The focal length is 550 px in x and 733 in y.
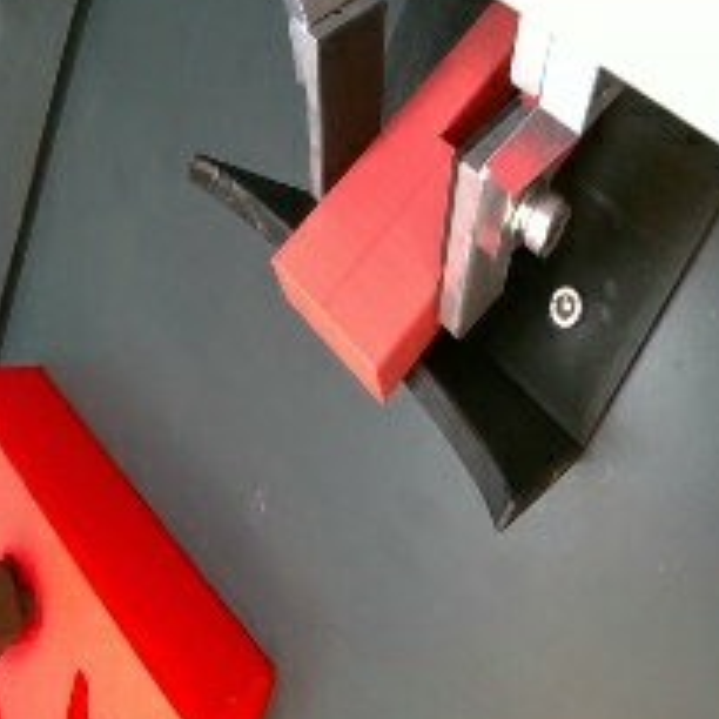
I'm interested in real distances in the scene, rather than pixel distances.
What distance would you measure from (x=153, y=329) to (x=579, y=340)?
21.9 cm

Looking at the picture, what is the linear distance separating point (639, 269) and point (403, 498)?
0.342 feet

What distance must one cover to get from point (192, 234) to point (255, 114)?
58mm

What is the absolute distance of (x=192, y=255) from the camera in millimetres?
279

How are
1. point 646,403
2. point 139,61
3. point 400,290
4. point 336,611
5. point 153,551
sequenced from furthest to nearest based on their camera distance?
point 139,61
point 153,551
point 336,611
point 646,403
point 400,290

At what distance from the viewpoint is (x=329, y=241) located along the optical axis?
0.476ft

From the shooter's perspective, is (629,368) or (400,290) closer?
(400,290)

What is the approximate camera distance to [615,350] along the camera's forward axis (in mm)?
166

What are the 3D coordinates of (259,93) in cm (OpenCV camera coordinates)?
(-4.6, -9.2, 25.2)

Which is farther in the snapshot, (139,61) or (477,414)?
(139,61)

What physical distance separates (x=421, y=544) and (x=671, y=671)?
0.283 feet

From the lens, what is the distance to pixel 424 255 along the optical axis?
0.14m

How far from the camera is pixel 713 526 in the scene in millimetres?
159

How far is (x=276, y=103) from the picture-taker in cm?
24.7

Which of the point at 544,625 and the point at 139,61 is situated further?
the point at 139,61

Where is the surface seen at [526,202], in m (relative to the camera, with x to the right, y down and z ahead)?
(0.034, -0.024, 0.112)

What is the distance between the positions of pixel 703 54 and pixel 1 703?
358 mm

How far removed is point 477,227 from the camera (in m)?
0.12

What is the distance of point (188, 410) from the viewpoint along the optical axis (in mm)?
282

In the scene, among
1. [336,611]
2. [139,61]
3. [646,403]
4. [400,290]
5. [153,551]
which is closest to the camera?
[400,290]

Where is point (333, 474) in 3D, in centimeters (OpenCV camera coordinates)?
(-1.1, 3.6, 23.3)

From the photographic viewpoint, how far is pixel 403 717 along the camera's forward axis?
0.22m

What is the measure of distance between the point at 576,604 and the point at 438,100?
128 millimetres
